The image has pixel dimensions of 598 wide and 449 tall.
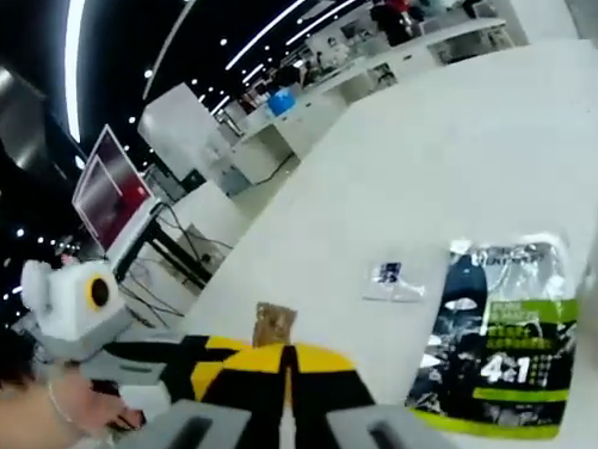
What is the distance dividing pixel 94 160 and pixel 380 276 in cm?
70.5

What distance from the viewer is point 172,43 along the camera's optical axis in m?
2.869

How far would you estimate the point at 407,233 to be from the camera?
25.5cm

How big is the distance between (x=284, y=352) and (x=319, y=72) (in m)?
5.641

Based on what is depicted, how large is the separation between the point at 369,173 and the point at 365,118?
34.5 cm

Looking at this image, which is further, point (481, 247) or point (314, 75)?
point (314, 75)

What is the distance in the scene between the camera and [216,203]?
6.653 feet

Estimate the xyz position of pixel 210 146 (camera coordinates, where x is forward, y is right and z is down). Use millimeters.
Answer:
(4135, -1562, -1417)

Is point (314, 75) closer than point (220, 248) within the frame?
No

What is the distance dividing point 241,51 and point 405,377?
19.791ft

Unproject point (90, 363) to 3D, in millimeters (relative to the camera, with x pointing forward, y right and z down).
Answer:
(106, -143, 95)

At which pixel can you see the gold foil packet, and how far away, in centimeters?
(273, 321), 13.9 centimeters

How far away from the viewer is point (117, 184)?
0.503 metres

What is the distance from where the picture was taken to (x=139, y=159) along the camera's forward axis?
4.678 meters

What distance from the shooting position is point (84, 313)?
11.3cm

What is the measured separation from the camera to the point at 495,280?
14.8 cm

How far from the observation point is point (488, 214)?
19.6 cm

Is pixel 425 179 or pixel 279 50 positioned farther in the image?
pixel 279 50
